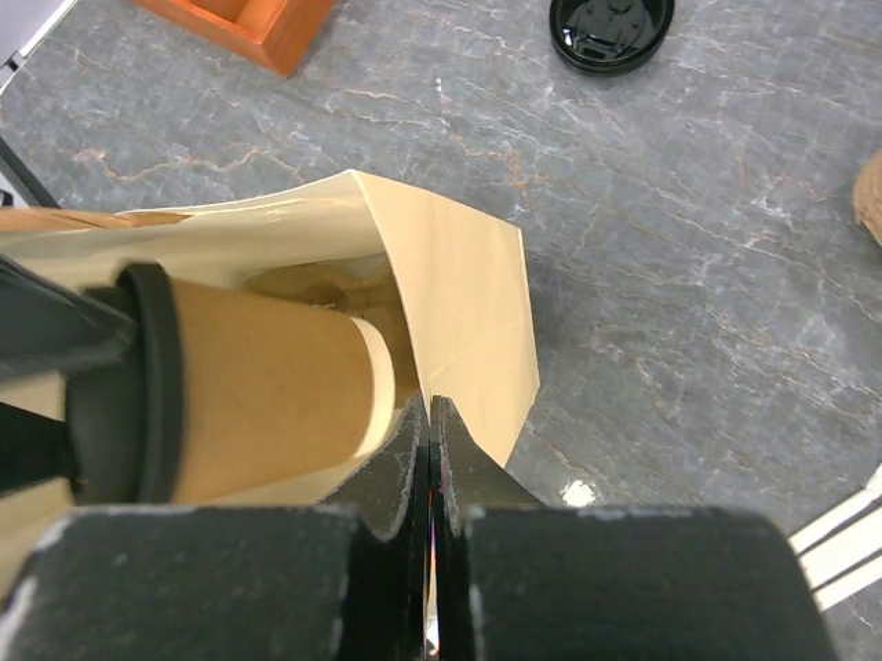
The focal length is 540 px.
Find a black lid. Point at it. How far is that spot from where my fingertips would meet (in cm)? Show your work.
Where the fingertips would meet: at (431, 407), depth ≈ 14.9 cm
Black lid: at (604, 37), depth ≈ 41.2 cm
Ahead = object depth - fingertip depth = 41.2 - 14.9 = 26.3 cm
Right of the fingertips ≈ 13.0 cm
Down from the fingertips ≈ -24.8 cm
Total distance = √(ahead² + right² + down²) = √(26.3² + 13.0² + (-24.8)²) = 38.4 cm
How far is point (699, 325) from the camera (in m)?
0.388
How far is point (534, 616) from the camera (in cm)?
3.0
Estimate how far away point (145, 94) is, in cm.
51.3
